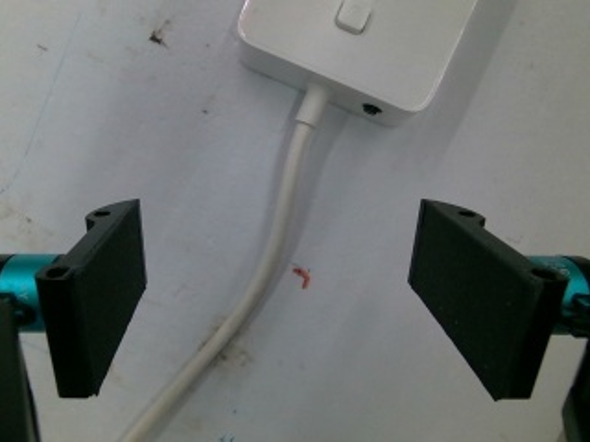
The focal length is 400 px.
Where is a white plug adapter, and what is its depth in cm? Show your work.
Position in the image: (365, 46)
Opposite edges: (244, 62), (448, 62)
Size in pixels = 448 - 244 = 204 px
Physical size ≈ 8.6 cm
Depth = focal length × physical size / size in pixels = 400 × 8.6 / 204 = 16.9 cm
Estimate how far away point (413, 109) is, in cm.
16.2
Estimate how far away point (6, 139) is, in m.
0.201
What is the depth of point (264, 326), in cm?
19.9
